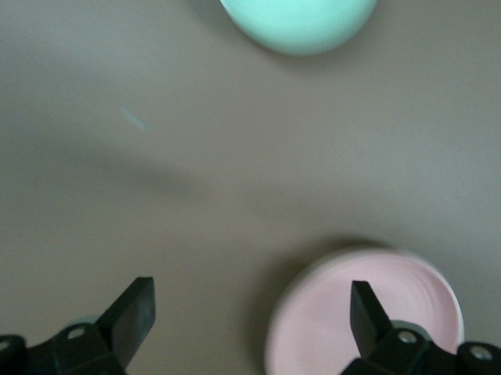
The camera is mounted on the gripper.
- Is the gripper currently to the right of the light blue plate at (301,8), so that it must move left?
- nope
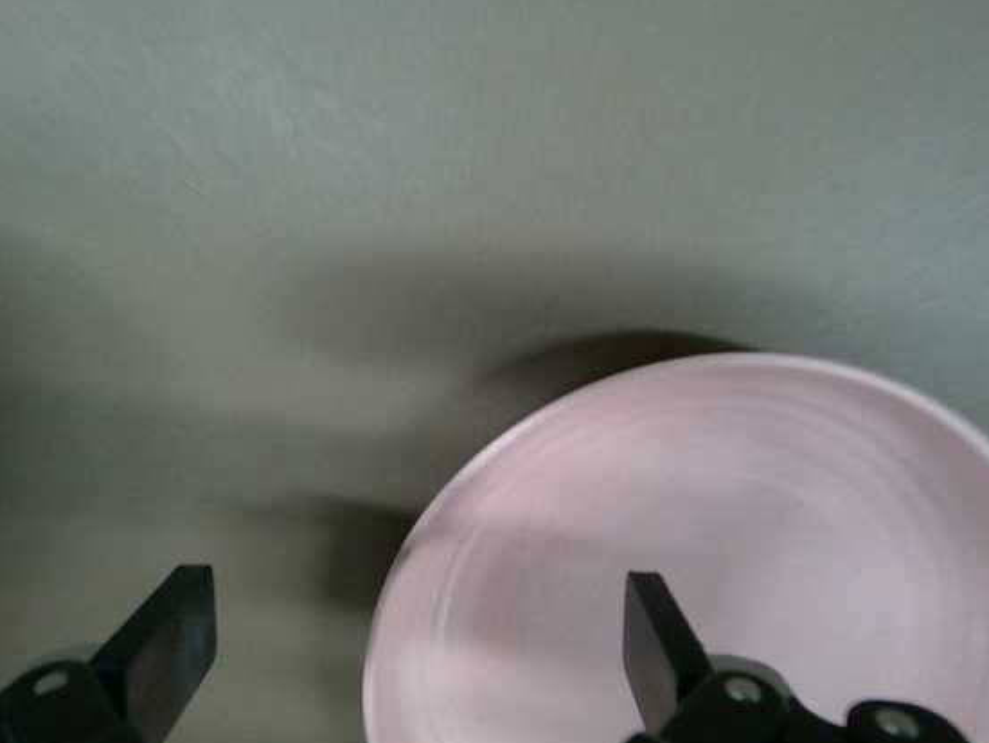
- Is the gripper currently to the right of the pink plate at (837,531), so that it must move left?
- nope
